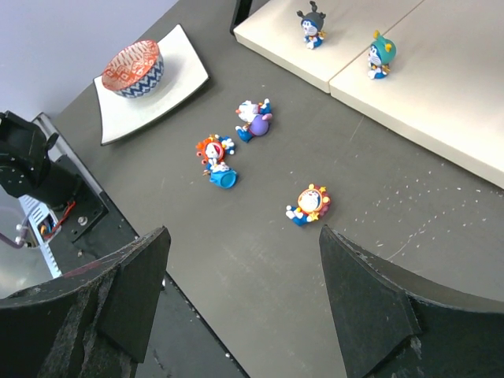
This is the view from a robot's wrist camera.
Does the orange patterned bowl at (135, 70) fall inside the left half of the frame? Answer: Yes
If you slide a sheet of paper down over the printed photo from its top edge, which of the sun-faced toy at (313, 201) or the teal toy at (382, 50) gets hidden first? Answer: The teal toy
Suppose the teal toy at (382, 50) gets bumped rightward in the photo. Does that move it toward the centre? Answer: No
